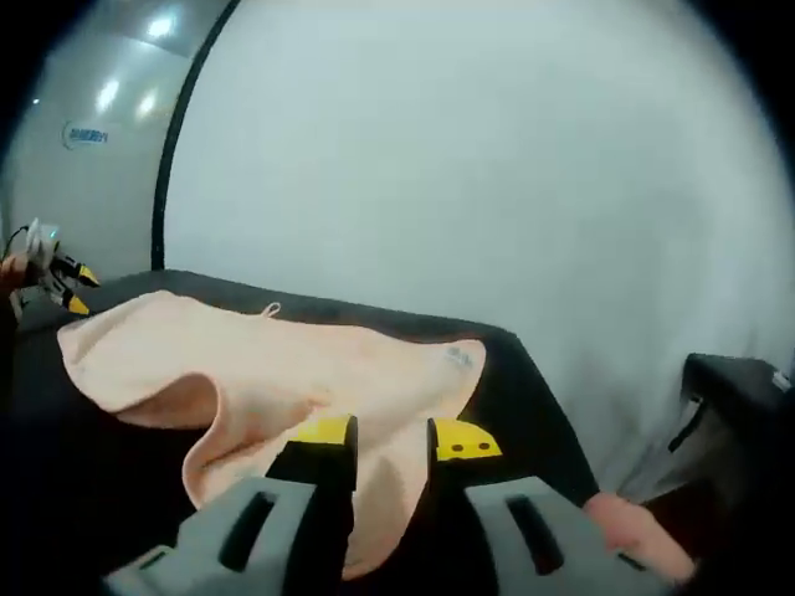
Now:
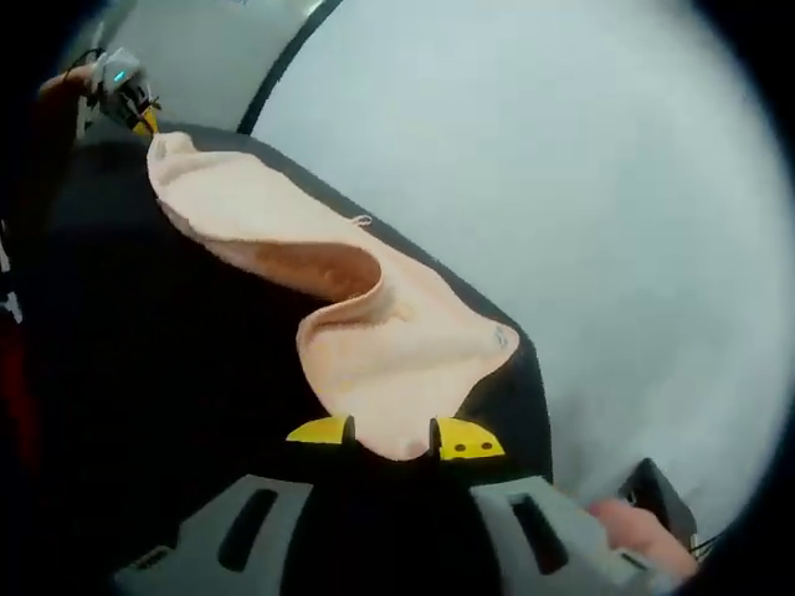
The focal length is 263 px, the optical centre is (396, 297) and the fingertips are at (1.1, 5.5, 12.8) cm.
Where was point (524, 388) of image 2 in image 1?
[513, 382]
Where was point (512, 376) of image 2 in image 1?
[493, 382]
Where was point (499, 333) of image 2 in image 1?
[455, 354]
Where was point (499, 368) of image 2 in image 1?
[472, 387]
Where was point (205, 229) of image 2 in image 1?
[107, 404]
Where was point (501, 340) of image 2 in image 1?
[458, 362]
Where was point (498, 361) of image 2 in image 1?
[469, 386]
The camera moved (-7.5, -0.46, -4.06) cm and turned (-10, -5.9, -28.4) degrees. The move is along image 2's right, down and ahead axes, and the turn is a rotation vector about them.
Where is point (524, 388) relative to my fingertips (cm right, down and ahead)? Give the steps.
In image 1: (513, 382)
Lens distortion: too large to triangulate
Depth ≈ 31.7 cm
Right of the camera ≈ 17.8 cm
Down from the camera ≈ 12.6 cm
Offset = (right, down, depth) − fingertips = (17.8, 12.6, 31.7) − (1.1, 5.5, 12.8) = (16.7, 7.1, 18.9) cm
Between the fingers? no
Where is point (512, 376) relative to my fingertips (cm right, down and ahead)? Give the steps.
In image 1: (493, 382)
Lens distortion: too large to triangulate
Depth ≈ 32.4 cm
Right of the camera ≈ 15.9 cm
Down from the camera ≈ 11.0 cm
Offset = (right, down, depth) − fingertips = (15.9, 11.0, 32.4) − (1.1, 5.5, 12.8) = (14.8, 5.5, 19.6) cm
Between the fingers? no
